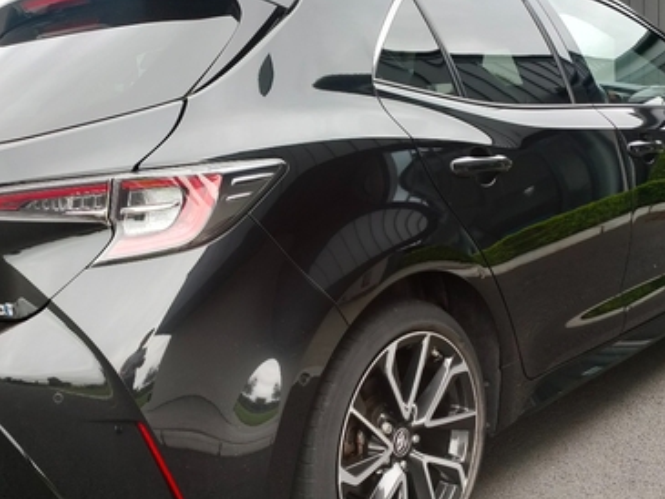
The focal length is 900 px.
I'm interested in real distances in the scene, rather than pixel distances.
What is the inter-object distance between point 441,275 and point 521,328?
1.33ft

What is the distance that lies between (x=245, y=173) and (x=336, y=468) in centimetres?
71

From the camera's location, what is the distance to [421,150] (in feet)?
7.31

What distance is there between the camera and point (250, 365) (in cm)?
184

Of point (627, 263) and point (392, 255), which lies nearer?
point (392, 255)

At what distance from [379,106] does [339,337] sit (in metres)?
0.59

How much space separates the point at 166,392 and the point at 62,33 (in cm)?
106

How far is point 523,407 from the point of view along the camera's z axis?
2.67 m

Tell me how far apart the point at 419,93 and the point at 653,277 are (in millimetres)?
1351

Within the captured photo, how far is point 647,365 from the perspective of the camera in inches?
150

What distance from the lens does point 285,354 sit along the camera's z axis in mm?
1883

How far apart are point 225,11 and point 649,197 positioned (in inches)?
67.4

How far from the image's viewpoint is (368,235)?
2.05m

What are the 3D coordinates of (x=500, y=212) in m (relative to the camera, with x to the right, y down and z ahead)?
(0.45, -0.10, 2.43)

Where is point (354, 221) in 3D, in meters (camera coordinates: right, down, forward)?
(0.05, -0.06, 2.03)

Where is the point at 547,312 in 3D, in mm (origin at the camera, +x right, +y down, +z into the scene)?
(634, 186, 2665)

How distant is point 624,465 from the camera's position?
289cm

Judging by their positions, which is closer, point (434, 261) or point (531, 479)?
point (434, 261)

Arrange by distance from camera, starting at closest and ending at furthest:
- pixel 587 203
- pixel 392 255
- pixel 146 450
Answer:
pixel 146 450
pixel 392 255
pixel 587 203

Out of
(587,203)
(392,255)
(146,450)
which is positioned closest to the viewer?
(146,450)

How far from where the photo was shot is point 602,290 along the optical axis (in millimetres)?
2913

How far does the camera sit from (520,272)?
8.27ft
